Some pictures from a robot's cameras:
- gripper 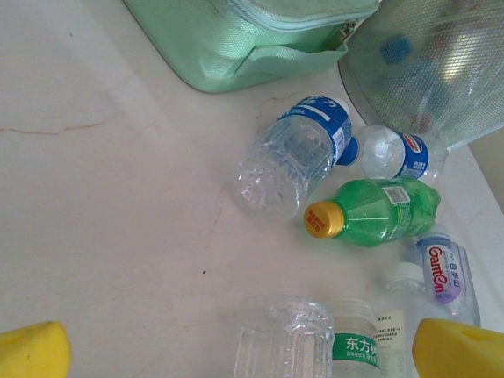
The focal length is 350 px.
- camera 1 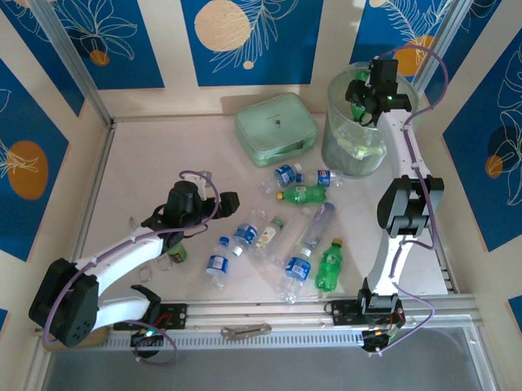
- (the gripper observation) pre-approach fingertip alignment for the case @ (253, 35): 1.1 cm right and 7.9 cm up
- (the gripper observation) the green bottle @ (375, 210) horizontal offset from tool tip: 11.3 cm right
